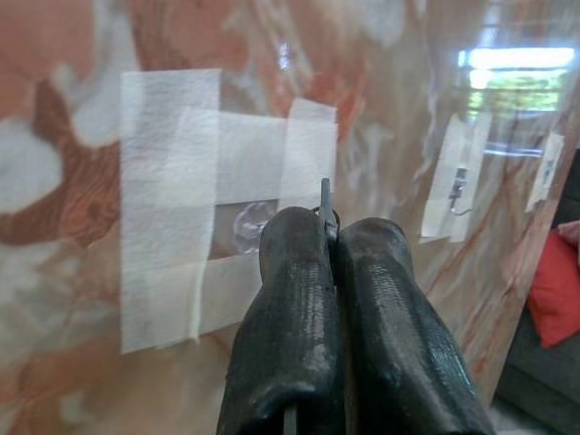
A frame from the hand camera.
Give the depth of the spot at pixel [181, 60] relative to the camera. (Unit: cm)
12.4 cm.

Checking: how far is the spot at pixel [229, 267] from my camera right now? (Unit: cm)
16.4 cm.

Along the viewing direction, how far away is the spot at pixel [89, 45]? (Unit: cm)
10.5 cm.

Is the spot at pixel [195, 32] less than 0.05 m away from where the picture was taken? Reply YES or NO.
NO.

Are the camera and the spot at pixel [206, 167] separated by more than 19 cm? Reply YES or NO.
NO.

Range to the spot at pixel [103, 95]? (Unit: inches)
4.4 in.

